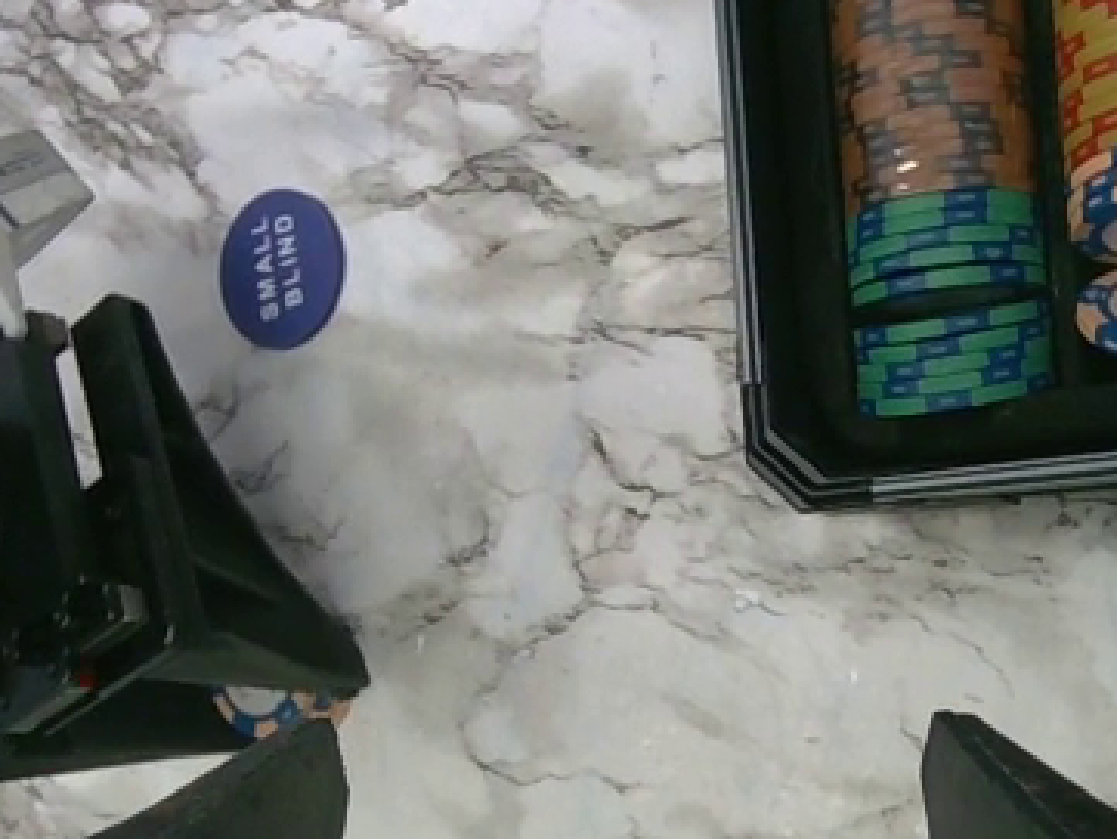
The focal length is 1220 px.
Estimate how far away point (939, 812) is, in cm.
14.3
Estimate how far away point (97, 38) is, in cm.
39.9
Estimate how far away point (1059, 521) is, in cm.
27.1
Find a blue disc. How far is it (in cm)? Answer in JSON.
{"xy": [286, 243], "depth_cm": 36.2}
